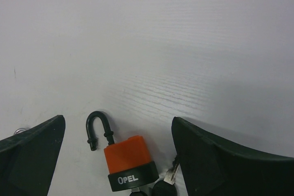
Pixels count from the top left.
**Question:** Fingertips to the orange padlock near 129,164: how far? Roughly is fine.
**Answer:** 4 centimeters

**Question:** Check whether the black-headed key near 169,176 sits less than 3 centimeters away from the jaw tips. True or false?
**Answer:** False

